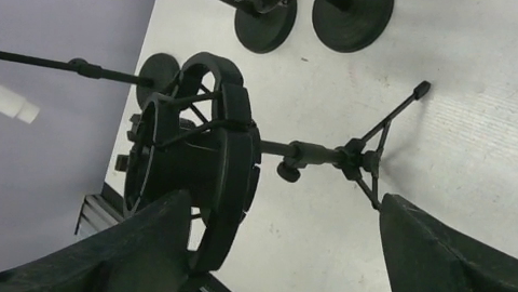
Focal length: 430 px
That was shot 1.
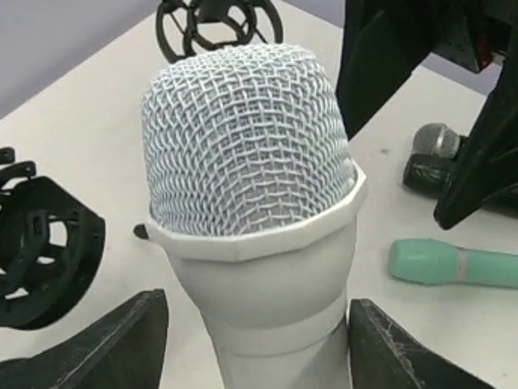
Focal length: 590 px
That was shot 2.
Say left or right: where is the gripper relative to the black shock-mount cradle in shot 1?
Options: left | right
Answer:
left
